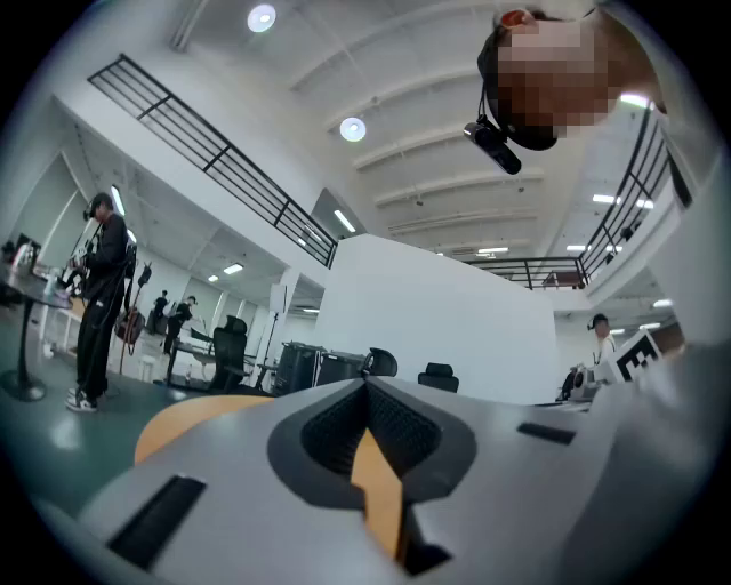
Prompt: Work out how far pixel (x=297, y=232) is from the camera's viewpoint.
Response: about 3483 millimeters

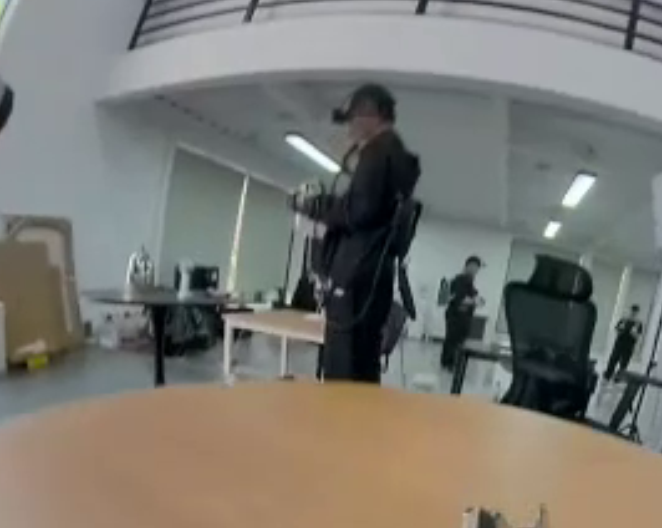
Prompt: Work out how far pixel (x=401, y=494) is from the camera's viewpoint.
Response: about 286 millimeters

